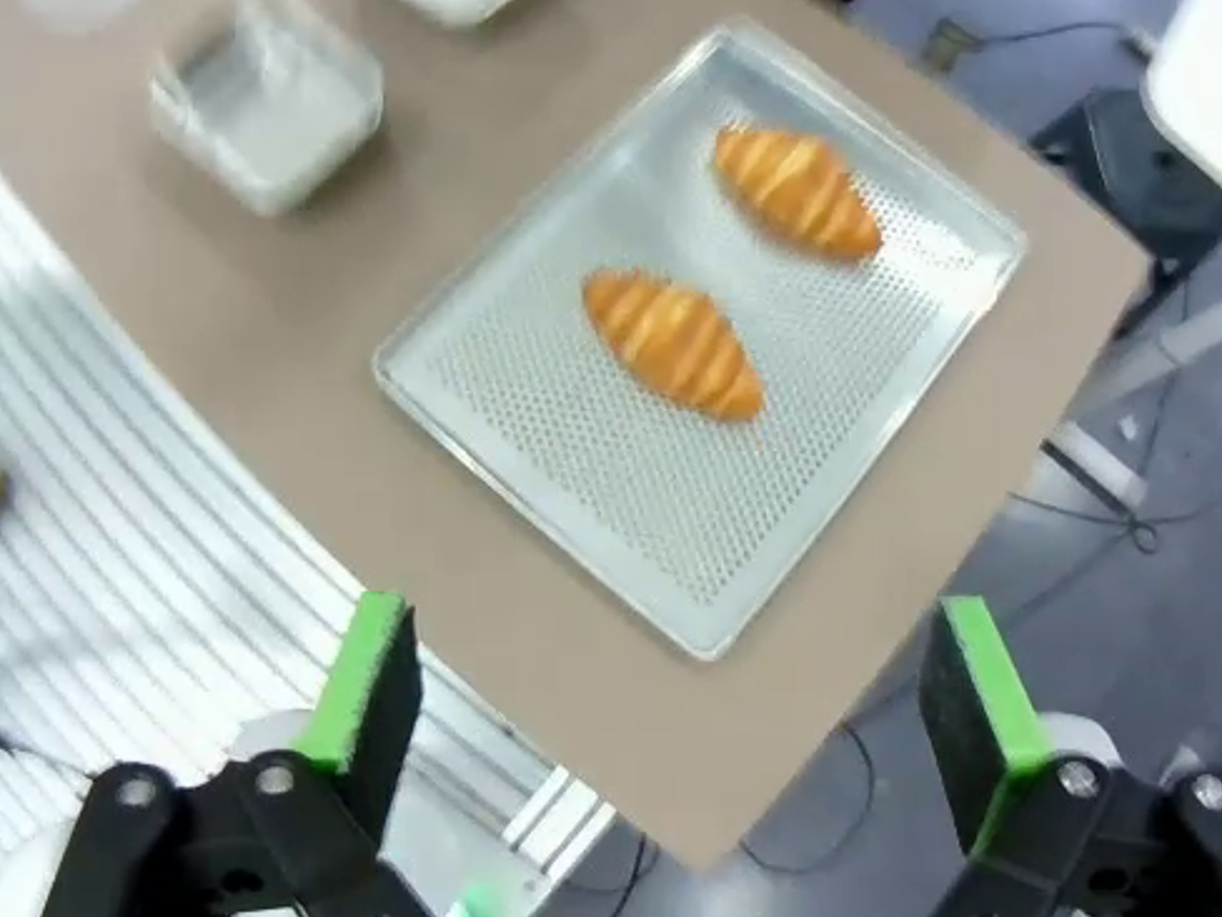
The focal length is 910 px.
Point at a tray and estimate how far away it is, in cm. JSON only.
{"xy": [689, 512], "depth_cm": 60.3}
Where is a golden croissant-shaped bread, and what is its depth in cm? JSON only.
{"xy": [667, 331], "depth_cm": 59.1}
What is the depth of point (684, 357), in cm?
59.1
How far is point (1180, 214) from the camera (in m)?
1.272
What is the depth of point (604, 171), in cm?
67.1
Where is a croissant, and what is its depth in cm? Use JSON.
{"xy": [790, 179], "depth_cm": 63.3}
